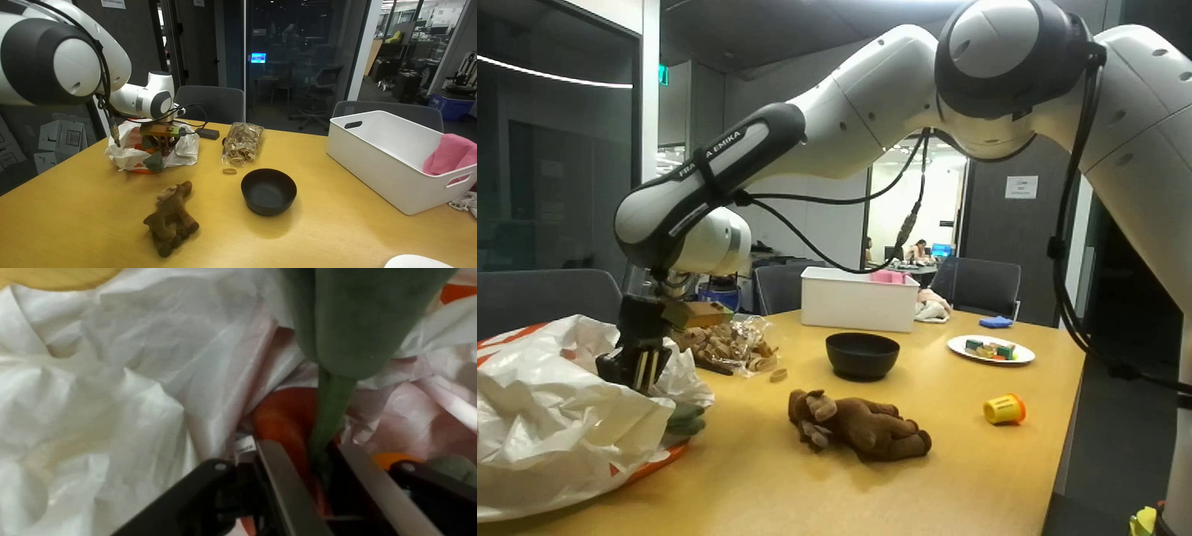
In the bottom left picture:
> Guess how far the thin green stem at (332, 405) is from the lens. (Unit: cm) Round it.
12
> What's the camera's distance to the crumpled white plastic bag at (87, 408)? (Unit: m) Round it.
0.16
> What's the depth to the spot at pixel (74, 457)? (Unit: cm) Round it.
16
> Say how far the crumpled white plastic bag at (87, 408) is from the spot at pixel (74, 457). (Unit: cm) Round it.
3
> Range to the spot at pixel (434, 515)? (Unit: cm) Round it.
11
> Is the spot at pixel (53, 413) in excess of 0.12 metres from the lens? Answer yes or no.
Yes
